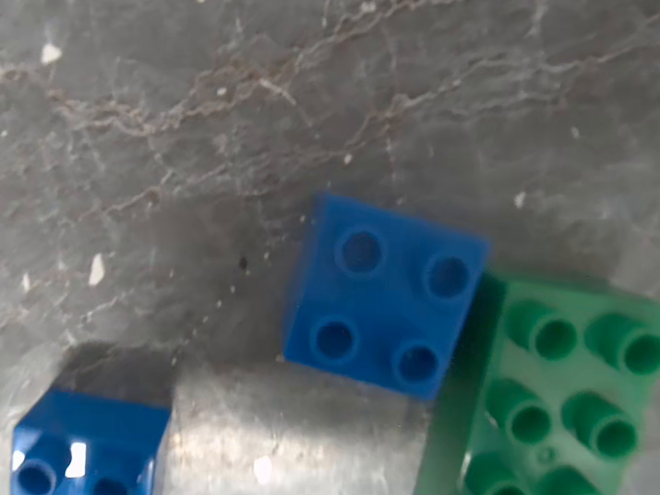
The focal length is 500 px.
What's the length of the vector from the loose blue square brick at pixel [86, 481] to the long translucent green brick at pixel [543, 442]?
A. 10 cm
B. 6 cm
C. 2 cm
D. 4 cm

A. 10 cm

I'd like the distance from the camera to the loose blue square brick at pixel [86, 481].
A. 5 cm
B. 10 cm

B. 10 cm

Range to the long translucent green brick at pixel [543, 442]?
A. 34 cm
B. 23 cm
C. 11 cm
D. 16 cm

C. 11 cm

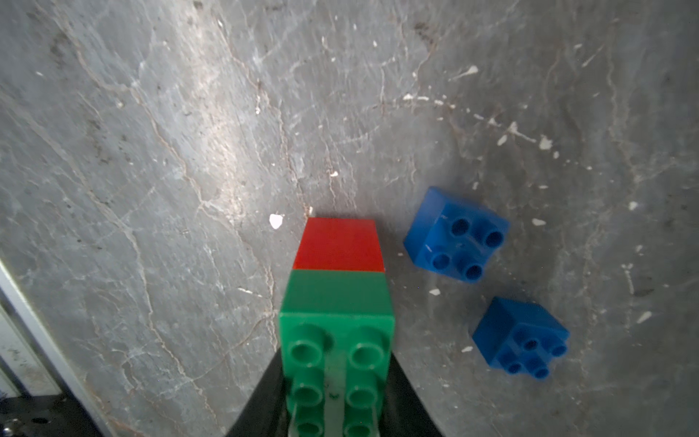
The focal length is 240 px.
What's the length of the vector from the surface at [123, 197] to the green brick at pixel [336, 299]?
A. 26 cm
B. 12 cm

B. 12 cm

I'd like the distance from the camera to the red brick at pixel [339, 244].
A. 9 cm
B. 6 cm

A. 9 cm

Range to the green brick at pixel [336, 299]?
A. 7 cm
B. 2 cm
C. 14 cm
D. 3 cm

A. 7 cm

